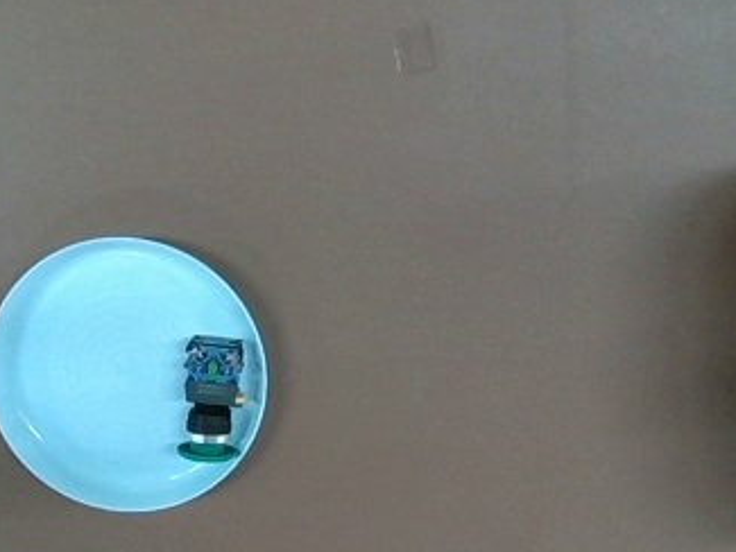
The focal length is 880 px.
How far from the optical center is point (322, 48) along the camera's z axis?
55.2 cm

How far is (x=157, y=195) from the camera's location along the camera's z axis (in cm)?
56.0

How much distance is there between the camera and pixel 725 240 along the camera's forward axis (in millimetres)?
577

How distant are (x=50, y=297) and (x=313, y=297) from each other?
0.567ft

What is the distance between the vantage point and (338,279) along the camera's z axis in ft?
1.877

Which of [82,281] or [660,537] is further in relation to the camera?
[660,537]

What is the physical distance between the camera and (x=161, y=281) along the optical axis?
0.565 meters

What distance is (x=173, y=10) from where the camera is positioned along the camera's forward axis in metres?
0.545

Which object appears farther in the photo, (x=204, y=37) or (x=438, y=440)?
(x=438, y=440)

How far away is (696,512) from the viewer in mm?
602

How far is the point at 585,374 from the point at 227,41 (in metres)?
0.314

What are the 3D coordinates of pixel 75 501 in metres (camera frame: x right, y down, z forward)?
(-0.202, 0.156, 0.587)

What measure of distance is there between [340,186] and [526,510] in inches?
9.94

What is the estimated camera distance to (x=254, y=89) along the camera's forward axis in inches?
21.79

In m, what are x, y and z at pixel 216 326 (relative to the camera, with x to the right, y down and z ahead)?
(-0.100, 0.034, 0.571)

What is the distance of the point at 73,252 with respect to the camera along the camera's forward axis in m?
0.546

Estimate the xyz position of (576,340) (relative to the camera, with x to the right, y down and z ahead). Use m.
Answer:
(0.135, 0.043, 0.583)

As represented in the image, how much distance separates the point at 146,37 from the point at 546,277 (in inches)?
11.64

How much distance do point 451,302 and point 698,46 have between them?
21.7 cm

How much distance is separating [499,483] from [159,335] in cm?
24.9
